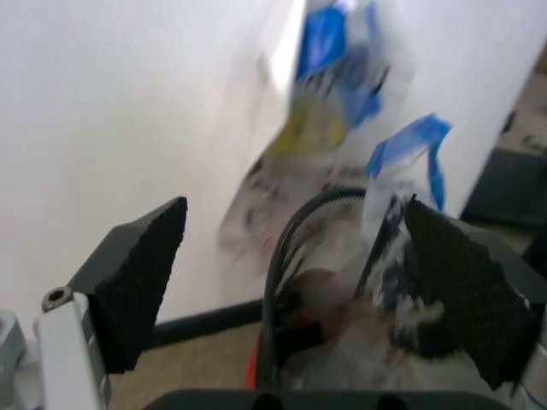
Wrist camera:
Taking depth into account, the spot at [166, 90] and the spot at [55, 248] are 23.9 cm apart.
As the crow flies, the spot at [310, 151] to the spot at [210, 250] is 21.6 cm.
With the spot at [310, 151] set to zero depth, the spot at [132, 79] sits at -9.6 cm.
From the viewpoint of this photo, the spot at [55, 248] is 39.3 cm away.
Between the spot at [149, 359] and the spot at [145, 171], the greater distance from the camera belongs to the spot at [149, 359].
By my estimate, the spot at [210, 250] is 48.9 cm from the camera.
